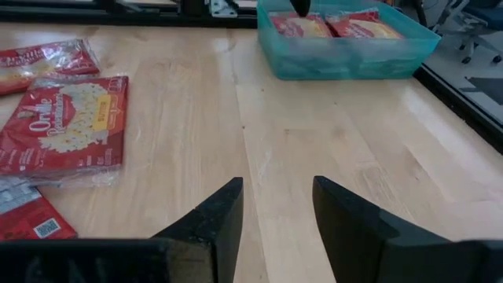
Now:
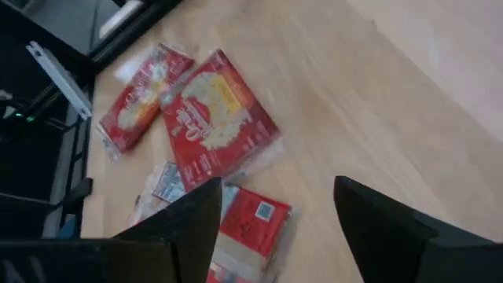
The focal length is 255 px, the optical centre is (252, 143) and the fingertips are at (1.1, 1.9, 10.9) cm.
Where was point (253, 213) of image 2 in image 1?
[34, 225]
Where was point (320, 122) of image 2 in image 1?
[158, 176]
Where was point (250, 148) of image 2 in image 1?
[84, 166]
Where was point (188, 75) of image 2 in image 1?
[81, 78]
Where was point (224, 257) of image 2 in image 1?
out of view
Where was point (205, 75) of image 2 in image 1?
[97, 87]
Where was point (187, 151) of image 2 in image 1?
[18, 137]
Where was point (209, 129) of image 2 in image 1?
[60, 131]
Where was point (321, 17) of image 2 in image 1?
[217, 104]
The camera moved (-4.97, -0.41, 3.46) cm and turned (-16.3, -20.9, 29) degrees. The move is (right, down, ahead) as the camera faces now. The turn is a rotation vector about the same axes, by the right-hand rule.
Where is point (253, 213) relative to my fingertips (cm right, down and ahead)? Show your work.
In image 1: (34, 225)
Lens distortion: small
With the camera's turn undone = (34, 225) rotated by (16.3, 20.9, -29) degrees = (201, 197)
Parallax in x = 201 - 253 = -52 px
Pixels from centre = 201 - 252 = -51 px
Depth = (focal length · move right - pixels from centre · move ahead) / parallax = (255 · (-4.97) - (-51) · 3.46) / (-52) = (-1267.35 - (-176.46)) / (-52) = -1090.89 / (-52) = 21.0 cm
Right of the camera = (x - centre x) · depth / focal length = (253 - 252) · 21.0 / 255 = 0.1 cm
Down from the camera = (y - centre y) · depth / focal length = (213 - 143) · 21.0 / 255 = 5.8 cm
From the fingertips = (right, down, depth) - fingertips = (0.1, 5.8, 21.0) - (1.1, 1.9, 10.9) = (-1.0, 3.9, 10.1) cm
Is that point where the fingertips would close? no
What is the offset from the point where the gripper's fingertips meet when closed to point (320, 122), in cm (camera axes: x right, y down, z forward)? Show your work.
In image 1: (158, 176)
Lens distortion: small
With the camera's turn undone = (158, 176) rotated by (16.3, 20.9, -29) degrees = (260, 122)
Parallax in x = 260 - 320 = -60 px
Pixels from centre = 260 - 252 = 8 px
Depth = (focal length · move right - pixels from centre · move ahead) / parallax = (255 · (-4.97) - 8 · 3.46) / (-60) = (-1267.35 - 27.68) / (-60) = -1295.03 / (-60) = 21.6 cm
Right of the camera = (x - centre x) · depth / focal length = (320 - 252) · 21.6 / 255 = 5.8 cm
Down from the camera = (y - centre y) · depth / focal length = (122 - 143) · 21.6 / 255 = -1.8 cm
From the fingertips = (right, down, depth) - fingertips = (5.8, -1.8, 21.6) - (1.1, 1.9, 10.9) = (4.7, -3.7, 10.7) cm
Is that point where the fingertips would close? no
